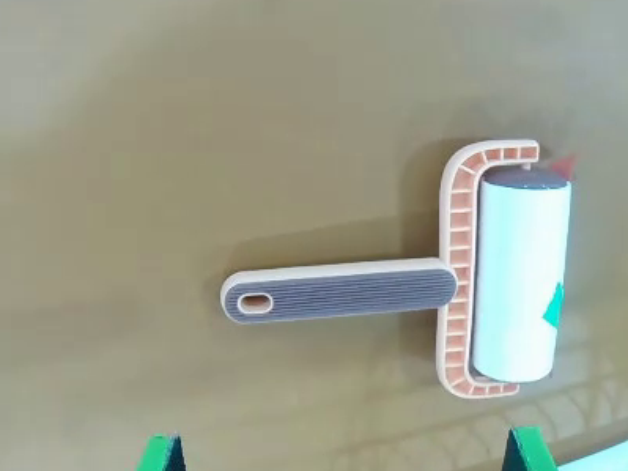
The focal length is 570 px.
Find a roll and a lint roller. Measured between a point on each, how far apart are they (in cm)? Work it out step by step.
Roll: pixel (521, 203), depth ≈ 25.3 cm
Lint roller: pixel (493, 282), depth ≈ 27.5 cm
Offset across the image ≈ 3.7 cm
Depth offset = 27.5 − 25.3 = 2.2 cm
Straight-line distance = √(offset across the image² + depth offset²) = √(3.7² + 2.2²) = 4.3 cm
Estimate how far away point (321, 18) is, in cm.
23.8
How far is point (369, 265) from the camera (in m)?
0.273
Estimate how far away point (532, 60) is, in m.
0.264
